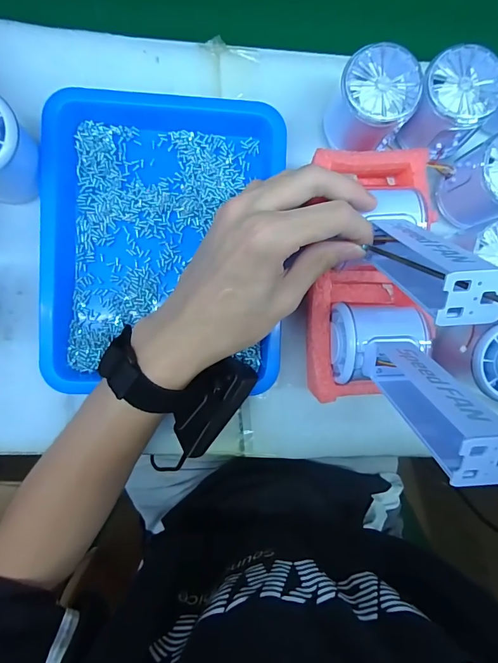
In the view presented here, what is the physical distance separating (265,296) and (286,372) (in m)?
0.12

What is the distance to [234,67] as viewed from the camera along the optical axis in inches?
11.98

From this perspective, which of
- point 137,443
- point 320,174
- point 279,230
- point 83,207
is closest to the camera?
point 279,230

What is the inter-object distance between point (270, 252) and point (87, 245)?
172 mm

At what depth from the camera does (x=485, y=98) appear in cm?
27.2

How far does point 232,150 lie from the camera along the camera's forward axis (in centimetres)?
30.3

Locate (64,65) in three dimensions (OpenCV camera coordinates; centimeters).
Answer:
(-14.0, -20.2, 28.8)

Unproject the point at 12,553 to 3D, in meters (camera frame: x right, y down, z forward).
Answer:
(-0.157, 0.148, 0.252)

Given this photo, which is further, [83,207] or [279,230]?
[83,207]

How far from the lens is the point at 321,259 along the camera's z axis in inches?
9.06

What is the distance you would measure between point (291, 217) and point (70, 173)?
0.19 m

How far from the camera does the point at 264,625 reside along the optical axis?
9.94 inches

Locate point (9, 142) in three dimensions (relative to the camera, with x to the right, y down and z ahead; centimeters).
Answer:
(-15.1, -11.9, 23.9)

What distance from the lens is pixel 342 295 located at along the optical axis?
0.30 m

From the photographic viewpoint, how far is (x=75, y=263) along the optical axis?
29.2 cm

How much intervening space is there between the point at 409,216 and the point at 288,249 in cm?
10.4

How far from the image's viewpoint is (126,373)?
22.6 cm

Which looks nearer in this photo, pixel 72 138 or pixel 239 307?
pixel 239 307

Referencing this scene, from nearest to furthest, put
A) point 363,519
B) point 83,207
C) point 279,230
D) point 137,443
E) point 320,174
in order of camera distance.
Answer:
point 279,230 → point 320,174 → point 137,443 → point 83,207 → point 363,519

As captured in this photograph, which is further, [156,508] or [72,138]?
[156,508]

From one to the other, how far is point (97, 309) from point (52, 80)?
0.564ft

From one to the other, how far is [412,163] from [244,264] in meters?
0.16

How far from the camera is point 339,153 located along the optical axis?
0.27 metres
